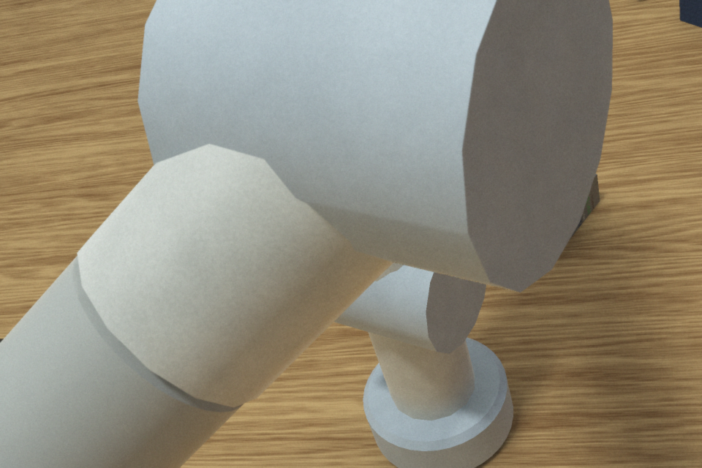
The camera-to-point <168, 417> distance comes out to 19.7 cm.
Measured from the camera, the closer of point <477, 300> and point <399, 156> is point <399, 156>.
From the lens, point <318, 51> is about 16.6 cm away.
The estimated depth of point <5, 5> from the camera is 133.0 cm.
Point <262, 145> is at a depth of 17.7 cm.
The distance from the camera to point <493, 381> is 56.8 cm.
